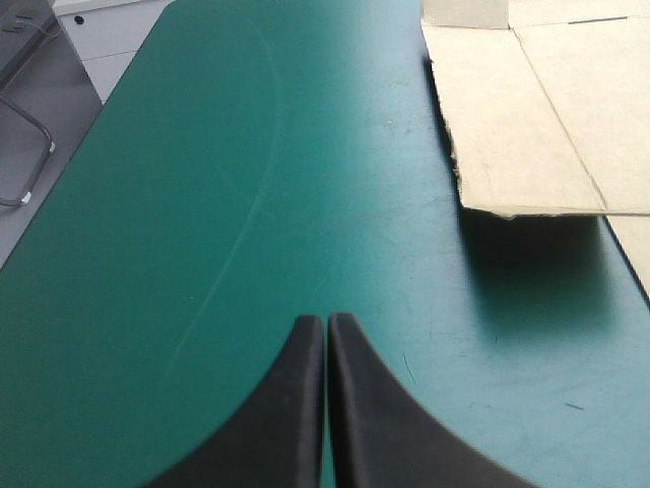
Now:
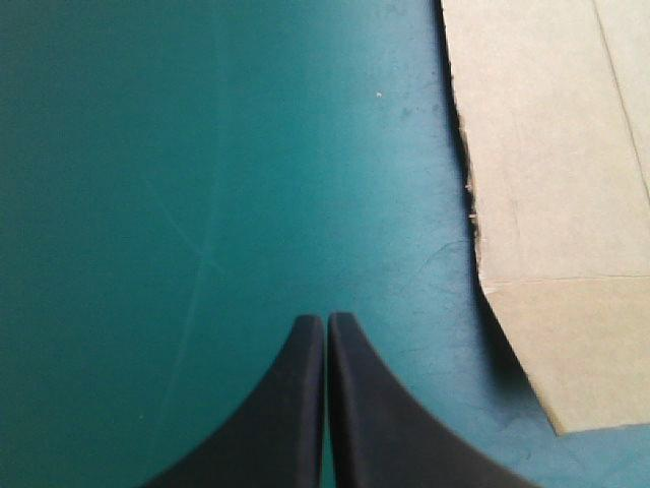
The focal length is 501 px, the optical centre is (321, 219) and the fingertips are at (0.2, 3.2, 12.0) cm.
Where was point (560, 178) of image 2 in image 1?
[518, 154]
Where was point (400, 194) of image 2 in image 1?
[404, 171]
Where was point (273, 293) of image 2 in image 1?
[305, 226]
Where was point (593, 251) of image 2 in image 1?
[545, 192]
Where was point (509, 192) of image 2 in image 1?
[481, 159]
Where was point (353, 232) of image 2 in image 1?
[368, 191]
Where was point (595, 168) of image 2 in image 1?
[543, 150]
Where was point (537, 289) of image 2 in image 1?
[506, 213]
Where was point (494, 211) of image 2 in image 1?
[471, 168]
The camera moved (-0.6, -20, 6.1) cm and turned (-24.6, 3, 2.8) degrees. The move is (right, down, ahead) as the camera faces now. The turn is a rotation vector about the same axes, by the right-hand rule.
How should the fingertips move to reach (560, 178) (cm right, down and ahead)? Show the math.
In image 1: (518, 154)
Lens distortion: small
Corrected for the turn = (518, 154) rotated by (24.6, -3, -2.8) degrees = (509, -101)
Parallax in y = -101 - 178 = -279 px
Pixels from centre = -101 - 219 = -320 px
Depth = (focal length · move down - pixels from centre · move ahead) / parallax = (501 · (-20) - (-320) · 6.1) / (-279) = (-10020 - (-1952)) / (-279) = -8068 / (-279) = 28.9 cm
Right of the camera = (x - centre x) · depth / focal length = (560 - 321) · 28.9 / 501 = 13.8 cm
Down from the camera = (y - centre y) · depth / focal length = (178 - 219) · 28.9 / 501 = -2.4 cm
From the fingertips = (right, down, depth) - fingertips = (13.8, -2.4, 28.9) - (0.2, 3.2, 12.0) = (13.6, -5.6, 16.9) cm
Would the fingertips close on that exact spot? no
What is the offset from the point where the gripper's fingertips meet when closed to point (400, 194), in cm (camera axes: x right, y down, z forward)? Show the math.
In image 1: (404, 171)
Lens distortion: small
Corrected for the turn = (404, 171) rotated by (24.6, -3, -2.8) degrees = (379, -74)
Parallax in y = -74 - 194 = -268 px
Pixels from centre = -74 - 219 = -293 px
Depth = (focal length · move down - pixels from centre · move ahead) / parallax = (501 · (-20) - (-293) · 6.1) / (-268) = (-10020 - (-1787.3)) / (-268) = -8232.7 / (-268) = 30.7 cm
Right of the camera = (x - centre x) · depth / focal length = (400 - 321) · 30.7 / 501 = 4.8 cm
Down from the camera = (y - centre y) · depth / focal length = (194 - 219) · 30.7 / 501 = -1.5 cm
From the fingertips = (right, down, depth) - fingertips = (4.8, -1.5, 30.7) - (0.2, 3.2, 12.0) = (4.6, -4.7, 18.7) cm
Would the fingertips close on that exact spot? no
